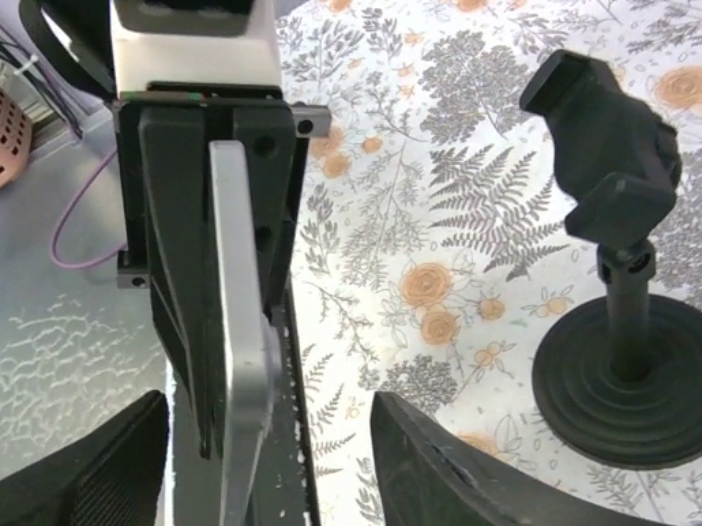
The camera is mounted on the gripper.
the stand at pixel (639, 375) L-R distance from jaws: 21.3 centimetres right
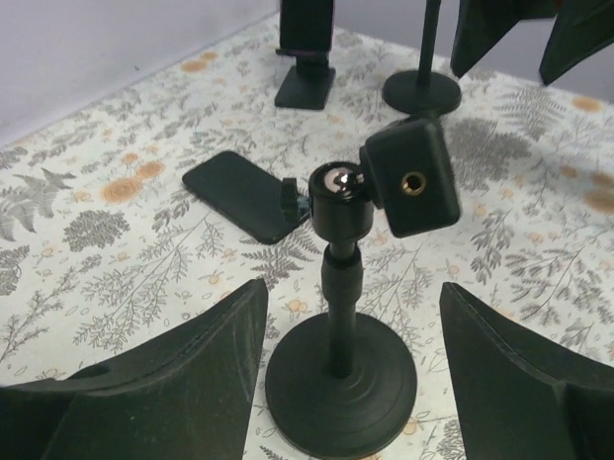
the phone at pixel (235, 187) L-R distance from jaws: 13.4 centimetres left
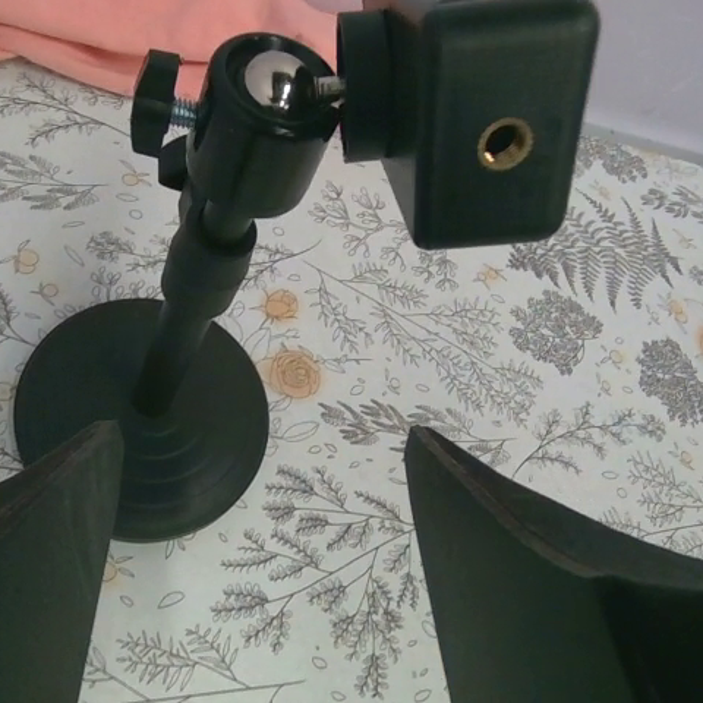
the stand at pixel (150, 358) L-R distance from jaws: 4.4 centimetres left
